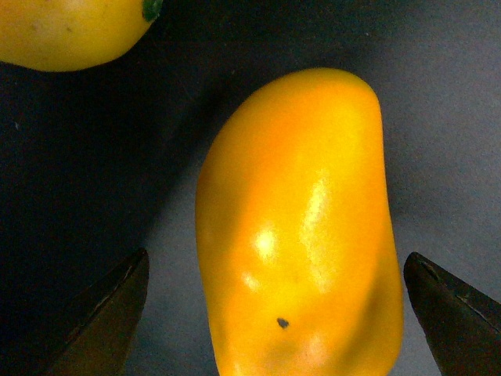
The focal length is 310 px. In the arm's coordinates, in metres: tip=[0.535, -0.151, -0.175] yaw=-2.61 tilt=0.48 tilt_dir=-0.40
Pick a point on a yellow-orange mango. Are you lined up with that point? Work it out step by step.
Yellow-orange mango: at (300, 228)
Where the gripper would land: (275, 261)
Gap right in the picture ≈ 0.012 m
Gap up in the picture ≈ 0.018 m
Picture right, in the arm's axes = (cos(yaw), sin(yaw)) = (cos(-2.61), sin(-2.61)) = (-0.862, -0.507)
Picture up, in the arm's axes = (-sin(yaw), cos(yaw)) = (0.507, -0.862)
Move = gap right * picture right + gap up * picture up = 0.012 * (-0.862, -0.507) + 0.018 * (0.507, -0.862) = (-0.001, -0.022) m
Goal = tip + move = (0.535, -0.151) + (-0.001, -0.022) = (0.534, -0.173) m
Distance to move = sqrt((-0.001)^2 + (-0.022)^2) = 0.022 m
Lined up (within 0.02 m)? 0.022 >= 0.02, so no
